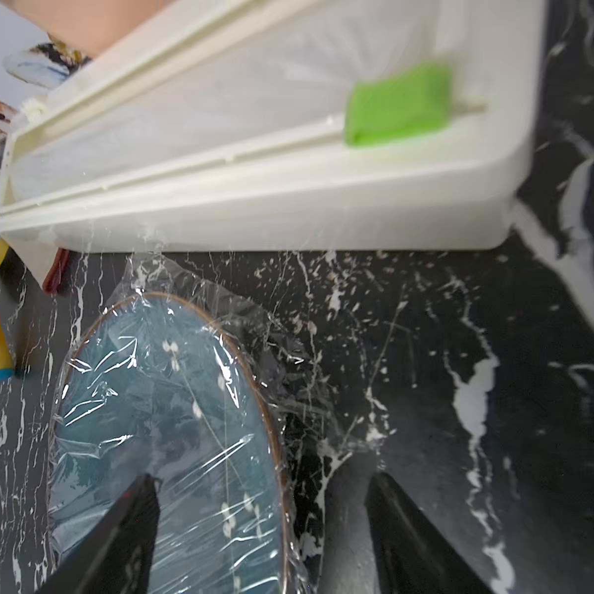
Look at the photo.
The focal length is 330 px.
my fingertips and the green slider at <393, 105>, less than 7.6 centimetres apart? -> No.
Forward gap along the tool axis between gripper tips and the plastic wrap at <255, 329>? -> I'd say 11 centimetres.
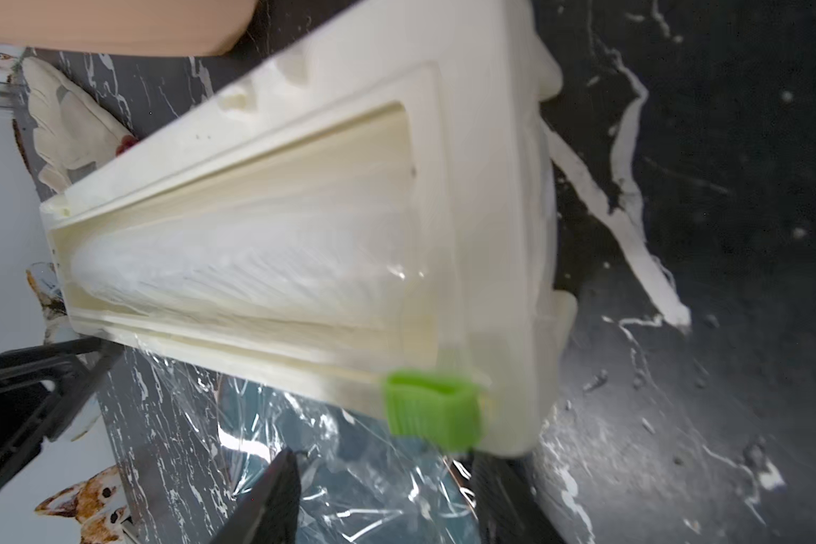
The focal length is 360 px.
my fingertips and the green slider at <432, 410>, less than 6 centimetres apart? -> Yes.
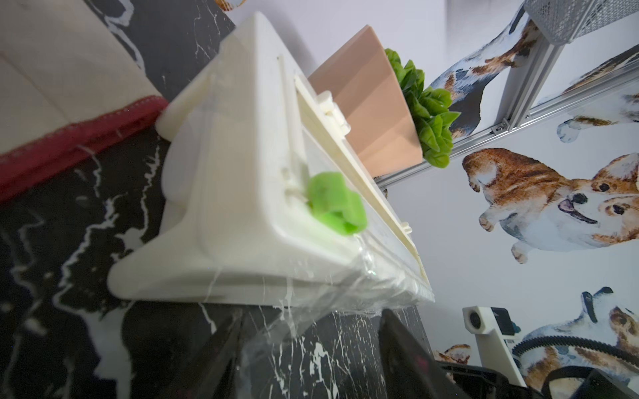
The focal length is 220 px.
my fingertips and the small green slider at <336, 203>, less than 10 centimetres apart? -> Yes.
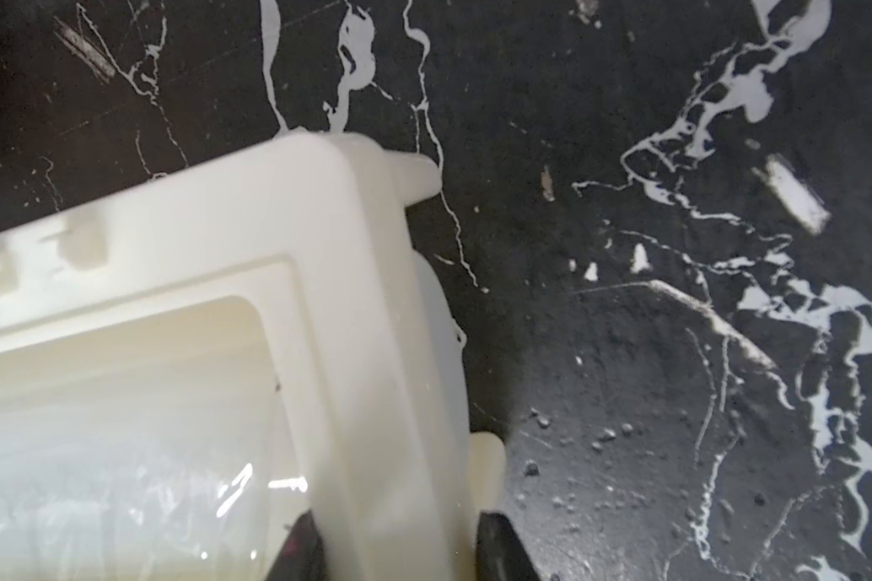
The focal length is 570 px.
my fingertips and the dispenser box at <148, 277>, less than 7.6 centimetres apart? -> Yes.
